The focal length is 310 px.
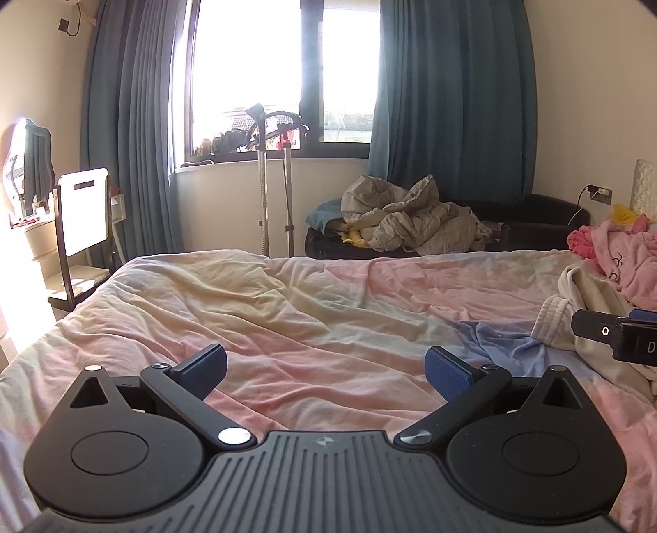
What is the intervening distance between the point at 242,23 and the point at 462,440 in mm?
2279

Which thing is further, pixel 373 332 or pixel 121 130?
pixel 121 130

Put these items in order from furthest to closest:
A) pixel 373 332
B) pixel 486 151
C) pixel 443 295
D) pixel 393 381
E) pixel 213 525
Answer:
1. pixel 486 151
2. pixel 443 295
3. pixel 373 332
4. pixel 393 381
5. pixel 213 525

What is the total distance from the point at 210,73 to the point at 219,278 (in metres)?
1.782

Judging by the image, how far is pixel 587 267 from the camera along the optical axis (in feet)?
2.216

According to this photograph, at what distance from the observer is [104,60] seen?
3.925 ft

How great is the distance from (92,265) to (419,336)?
1.974m

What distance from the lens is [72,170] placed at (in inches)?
53.62

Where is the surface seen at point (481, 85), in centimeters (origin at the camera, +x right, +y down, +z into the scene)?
(100.6, -121.1, 150.9)

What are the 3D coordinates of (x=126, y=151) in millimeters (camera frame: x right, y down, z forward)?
(-1197, -747, 1473)

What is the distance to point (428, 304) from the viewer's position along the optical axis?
1.728 feet

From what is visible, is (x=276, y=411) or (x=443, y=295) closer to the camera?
(x=276, y=411)

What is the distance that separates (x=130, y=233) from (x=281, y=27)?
5.351 ft

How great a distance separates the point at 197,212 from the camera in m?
1.732

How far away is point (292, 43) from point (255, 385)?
2013 millimetres

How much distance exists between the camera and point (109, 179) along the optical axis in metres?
1.111

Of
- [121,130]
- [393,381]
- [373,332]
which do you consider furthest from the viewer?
[121,130]

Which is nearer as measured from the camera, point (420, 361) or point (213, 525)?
point (213, 525)

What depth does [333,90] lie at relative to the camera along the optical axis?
5.506 ft

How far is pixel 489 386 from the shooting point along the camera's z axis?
0.079 metres

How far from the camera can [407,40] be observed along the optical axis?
1.374 meters

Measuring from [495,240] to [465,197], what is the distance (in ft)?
1.511

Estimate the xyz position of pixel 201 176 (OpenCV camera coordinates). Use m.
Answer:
(-0.728, -0.581, 1.661)
